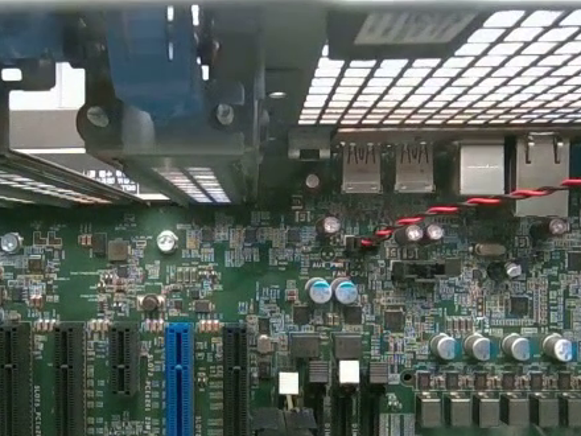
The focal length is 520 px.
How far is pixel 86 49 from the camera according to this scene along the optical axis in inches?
3.08

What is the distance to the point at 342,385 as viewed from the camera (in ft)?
0.580

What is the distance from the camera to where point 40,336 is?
18.6cm

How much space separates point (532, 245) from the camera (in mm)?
199

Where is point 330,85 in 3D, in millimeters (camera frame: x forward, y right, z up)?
(119, 9, 30)

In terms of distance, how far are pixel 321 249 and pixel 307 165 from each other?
0.105 ft

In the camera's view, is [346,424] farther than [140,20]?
Yes

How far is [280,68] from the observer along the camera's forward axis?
10.5 cm

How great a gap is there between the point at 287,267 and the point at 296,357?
33 mm

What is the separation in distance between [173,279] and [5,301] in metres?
0.065

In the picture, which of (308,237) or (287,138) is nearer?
(287,138)

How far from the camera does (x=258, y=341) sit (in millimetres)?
190

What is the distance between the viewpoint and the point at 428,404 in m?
0.187

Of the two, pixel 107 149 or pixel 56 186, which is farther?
pixel 56 186

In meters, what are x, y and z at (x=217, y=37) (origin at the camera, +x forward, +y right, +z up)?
(0.081, -0.011, 0.028)

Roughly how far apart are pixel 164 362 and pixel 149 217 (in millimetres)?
55

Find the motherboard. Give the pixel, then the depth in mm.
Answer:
[258, 279], 192 mm

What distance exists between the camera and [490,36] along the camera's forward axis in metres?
0.094
